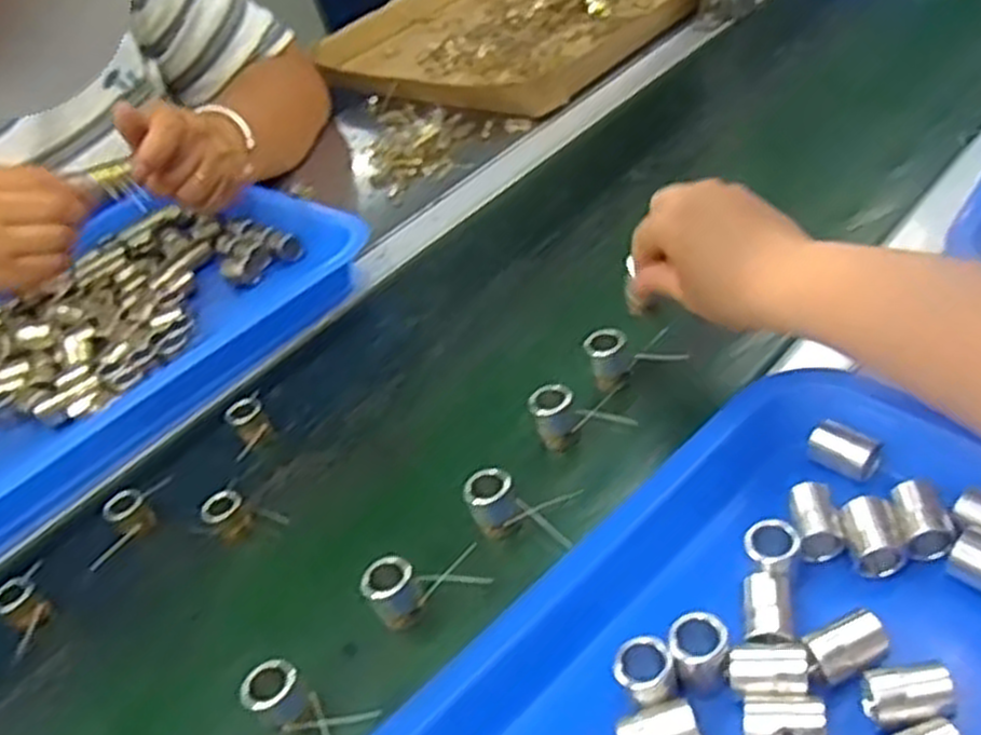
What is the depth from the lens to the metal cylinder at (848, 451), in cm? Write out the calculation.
Opposite edges: (809, 435), (877, 465)
Actual size parallel to the image plane ≈ 3.7 cm
Size in the image = √((877 - 809)² + (465 - 435)²) = 74 px
Focal length ≈ 860 px
Distance from the camera = focal length · actual size / size in the image = 860 · 3.7 / 74 = 43.0 cm
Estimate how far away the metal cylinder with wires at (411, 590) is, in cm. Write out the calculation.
Opposite edges: (366, 600), (475, 544)
Actual size parallel to the image plane ≈ 5.9 cm
Size in the image = √((475 - 366)² + (600 - 544)²) = 123 px
Distance from the camera = focal length · actual size / size in the image = 860 · 5.9 / 123 = 41.3 cm
